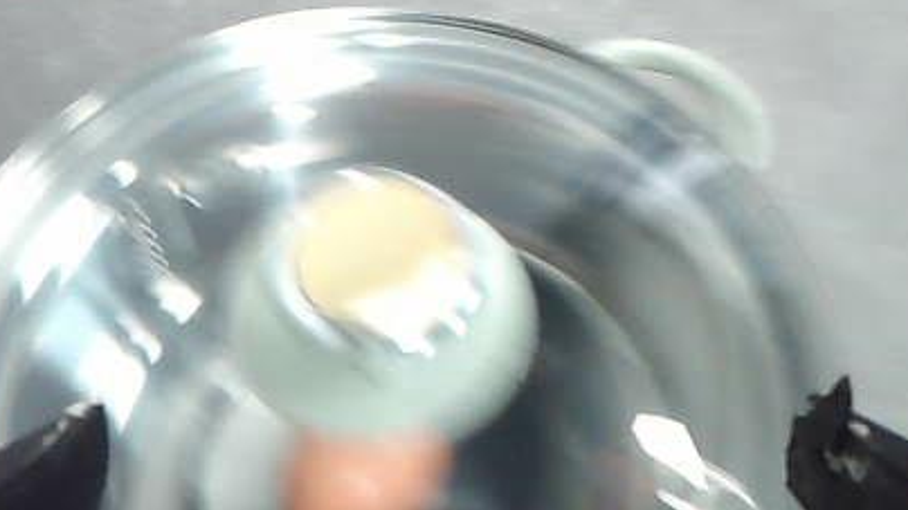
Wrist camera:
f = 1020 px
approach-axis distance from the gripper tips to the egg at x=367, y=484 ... 16 centimeters
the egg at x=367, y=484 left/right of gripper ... Left
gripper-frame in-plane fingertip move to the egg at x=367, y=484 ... 3 centimeters to the left, 12 centimeters down
